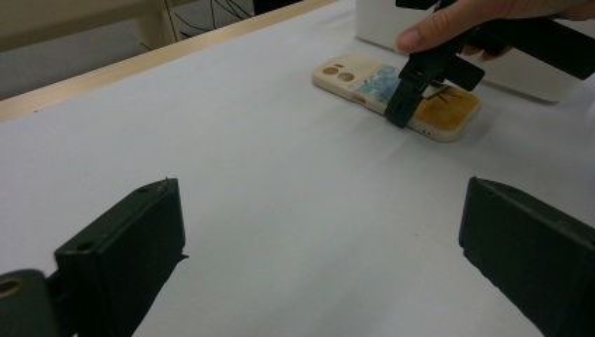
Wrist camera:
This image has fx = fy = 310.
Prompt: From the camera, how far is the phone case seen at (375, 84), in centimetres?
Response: 32.9 cm

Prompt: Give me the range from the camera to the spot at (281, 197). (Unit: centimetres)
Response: 23.7 cm

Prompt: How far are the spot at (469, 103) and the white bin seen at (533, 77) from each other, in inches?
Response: 3.0 in

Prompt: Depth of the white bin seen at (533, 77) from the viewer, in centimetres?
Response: 30.7 cm

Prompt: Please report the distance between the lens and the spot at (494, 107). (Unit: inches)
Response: 12.6 in

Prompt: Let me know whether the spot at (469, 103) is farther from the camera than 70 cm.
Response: No

